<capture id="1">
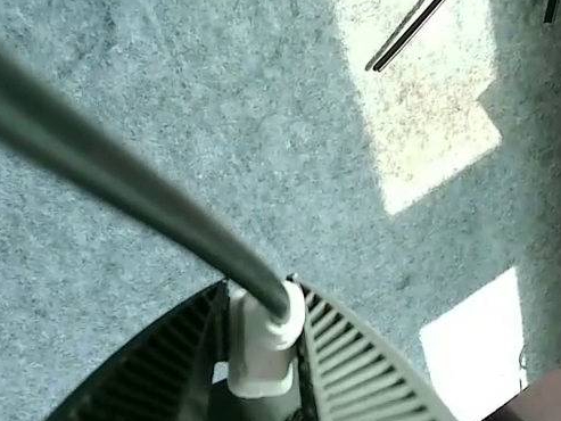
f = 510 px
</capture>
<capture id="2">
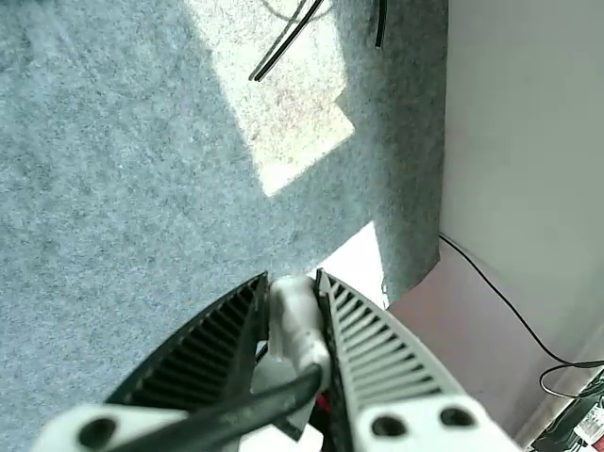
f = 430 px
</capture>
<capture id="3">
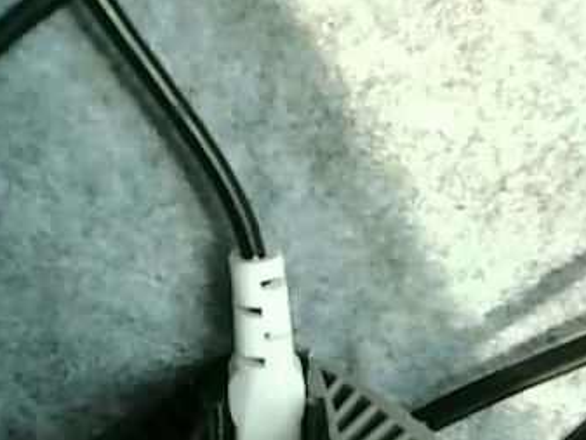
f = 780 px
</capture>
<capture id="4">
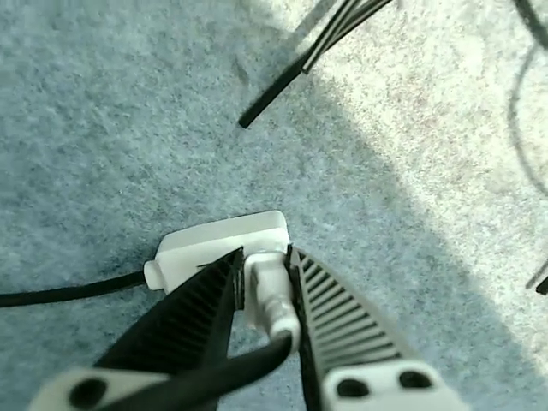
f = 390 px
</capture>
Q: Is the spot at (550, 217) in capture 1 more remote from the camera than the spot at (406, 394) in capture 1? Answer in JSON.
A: {"answer": true}
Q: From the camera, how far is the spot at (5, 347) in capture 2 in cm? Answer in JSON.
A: {"answer_cm": 28.3}
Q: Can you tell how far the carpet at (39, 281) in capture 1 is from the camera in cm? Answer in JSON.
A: {"answer_cm": 25.3}
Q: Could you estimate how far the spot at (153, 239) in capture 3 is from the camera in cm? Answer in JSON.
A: {"answer_cm": 11.9}
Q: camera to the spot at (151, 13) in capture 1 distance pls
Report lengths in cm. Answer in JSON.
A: {"answer_cm": 22.6}
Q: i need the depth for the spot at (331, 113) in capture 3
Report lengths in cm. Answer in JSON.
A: {"answer_cm": 11.6}
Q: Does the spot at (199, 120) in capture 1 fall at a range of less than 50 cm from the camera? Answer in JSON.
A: {"answer": true}
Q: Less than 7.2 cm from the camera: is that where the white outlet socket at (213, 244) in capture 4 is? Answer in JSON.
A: {"answer": false}
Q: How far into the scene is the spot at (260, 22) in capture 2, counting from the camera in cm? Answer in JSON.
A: {"answer_cm": 31.5}
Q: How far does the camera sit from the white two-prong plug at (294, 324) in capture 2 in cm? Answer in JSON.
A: {"answer_cm": 11.5}
